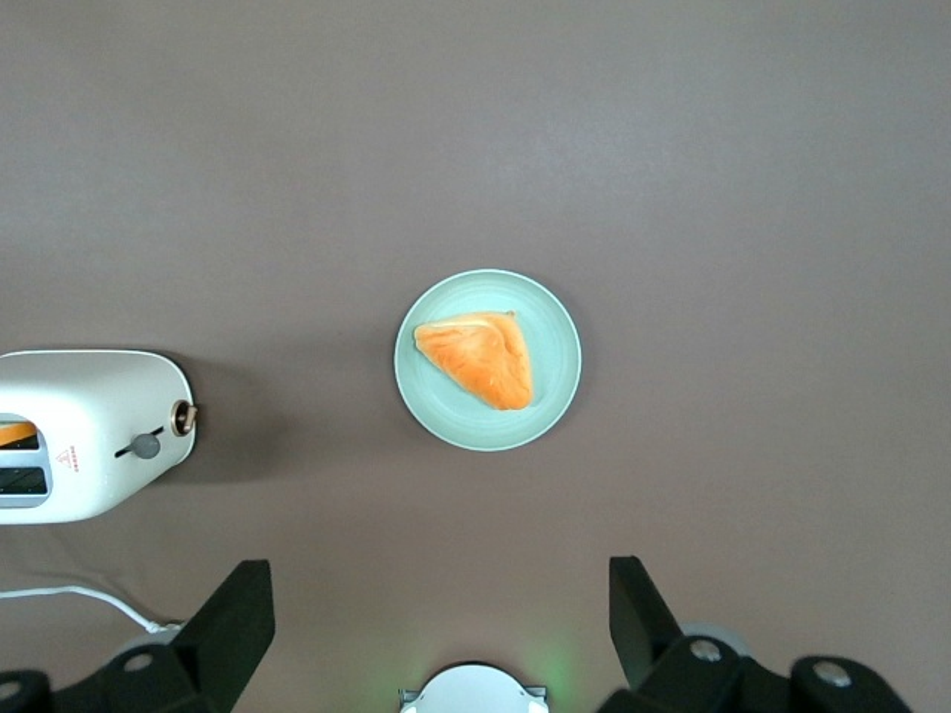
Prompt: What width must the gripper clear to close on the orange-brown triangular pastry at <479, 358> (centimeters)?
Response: 10 cm wide.

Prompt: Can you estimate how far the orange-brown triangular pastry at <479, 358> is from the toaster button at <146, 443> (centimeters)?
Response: Close to 32 cm.

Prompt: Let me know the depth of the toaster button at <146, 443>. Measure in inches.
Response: 20 in, roughly.

